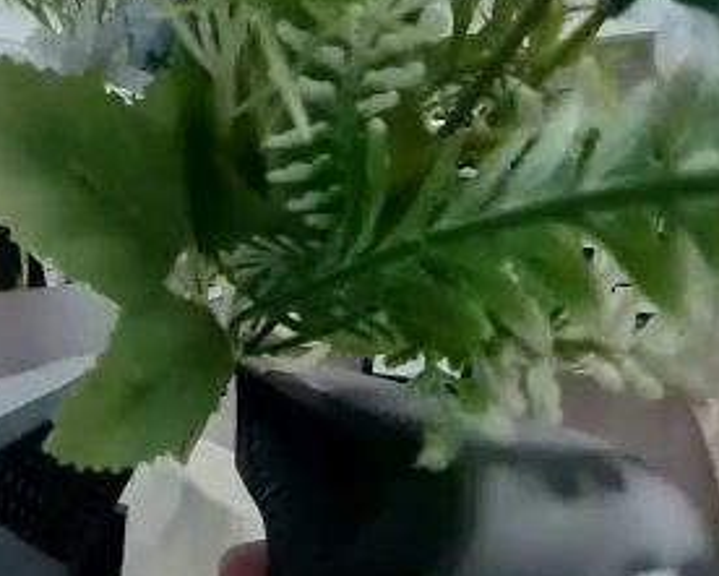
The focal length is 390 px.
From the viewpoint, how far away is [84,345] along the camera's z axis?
563 millimetres

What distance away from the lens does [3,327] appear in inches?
20.95

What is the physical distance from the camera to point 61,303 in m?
0.707

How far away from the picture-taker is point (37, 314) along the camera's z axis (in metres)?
0.622
